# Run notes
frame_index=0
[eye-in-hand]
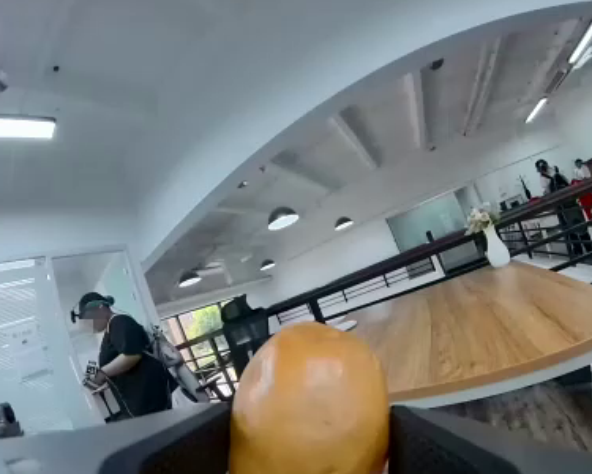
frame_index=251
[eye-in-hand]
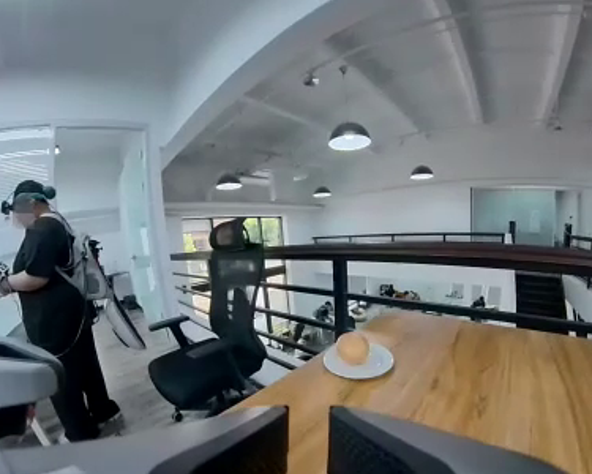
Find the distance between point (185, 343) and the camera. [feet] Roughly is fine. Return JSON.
{"value_ft": 4}

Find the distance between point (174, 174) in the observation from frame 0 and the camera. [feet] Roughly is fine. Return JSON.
{"value_ft": 8}

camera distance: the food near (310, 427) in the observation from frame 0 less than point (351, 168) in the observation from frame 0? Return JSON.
{"value": true}

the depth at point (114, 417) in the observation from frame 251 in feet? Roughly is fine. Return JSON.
{"value_ft": 4}

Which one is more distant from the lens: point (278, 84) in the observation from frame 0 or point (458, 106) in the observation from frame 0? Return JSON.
{"value": "point (458, 106) in the observation from frame 0"}

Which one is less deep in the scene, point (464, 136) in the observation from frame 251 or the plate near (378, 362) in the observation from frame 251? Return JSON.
{"value": "plate near (378, 362) in the observation from frame 251"}

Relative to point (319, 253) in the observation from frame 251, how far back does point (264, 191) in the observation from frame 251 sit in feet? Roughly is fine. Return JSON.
{"value_ft": 19}

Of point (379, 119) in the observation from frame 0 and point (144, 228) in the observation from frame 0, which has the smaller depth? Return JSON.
{"value": "point (144, 228) in the observation from frame 0"}

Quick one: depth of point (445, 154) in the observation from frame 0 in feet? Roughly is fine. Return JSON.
{"value_ft": 19}

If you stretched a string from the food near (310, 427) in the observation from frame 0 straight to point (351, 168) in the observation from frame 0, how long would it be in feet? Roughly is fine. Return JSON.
{"value_ft": 23}

